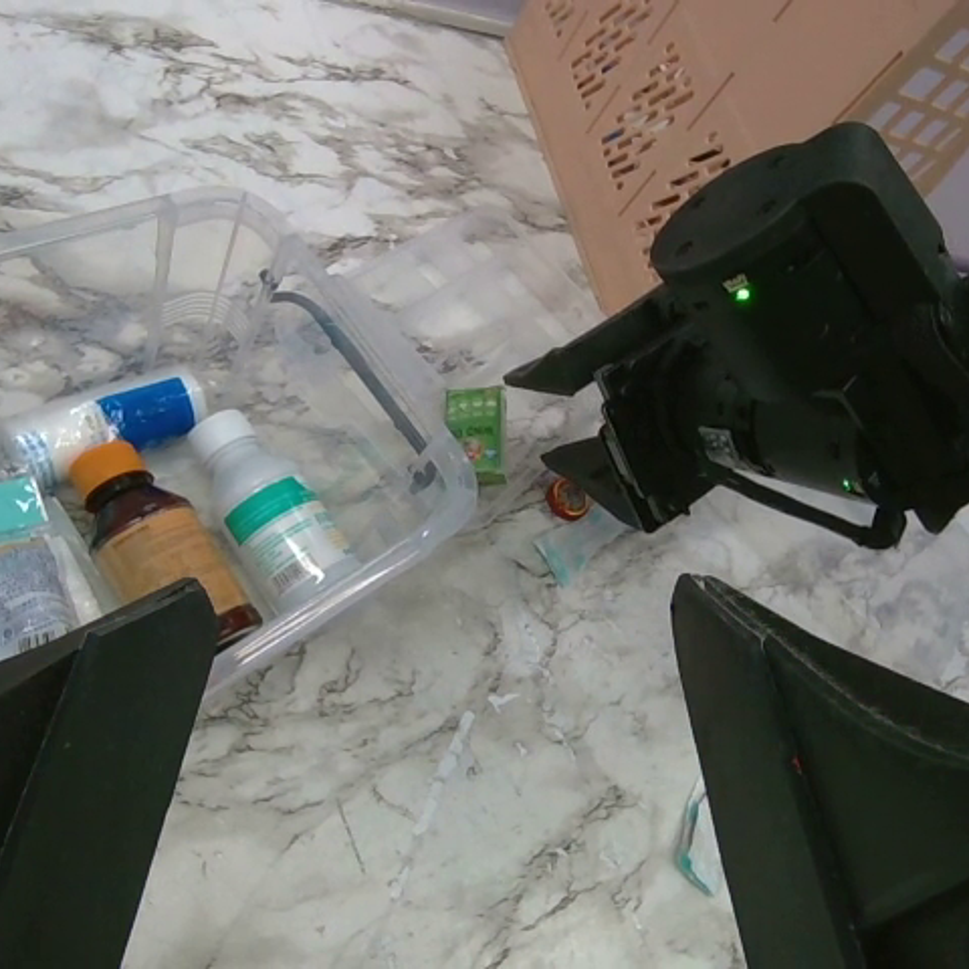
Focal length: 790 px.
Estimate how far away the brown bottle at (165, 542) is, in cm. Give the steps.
Physical size: about 4.1 cm
Edges: (109, 579), (198, 521)
Size in pixels = sqrt((198 - 109)^2 + (579 - 521)^2) = 106 px
Distance from the camera = focal length * physical size / size in pixels = 790 * 4.1 / 106 = 30.6 cm
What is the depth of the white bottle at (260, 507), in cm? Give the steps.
Physical size: about 3.8 cm
Edges: (227, 529), (301, 480)
Size in pixels = sqrt((301 - 227)^2 + (529 - 480)^2) = 89 px
Distance from the camera = focal length * physical size / size in pixels = 790 * 3.8 / 89 = 33.7 cm
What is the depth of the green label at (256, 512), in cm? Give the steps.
Physical size: about 3.7 cm
Edges: (228, 530), (303, 485)
Size in pixels = sqrt((303 - 228)^2 + (530 - 485)^2) = 87 px
Distance from the camera = focal length * physical size / size in pixels = 790 * 3.7 / 87 = 33.6 cm
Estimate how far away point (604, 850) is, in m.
0.39
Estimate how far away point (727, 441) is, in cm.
31.7
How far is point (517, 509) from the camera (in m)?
0.46
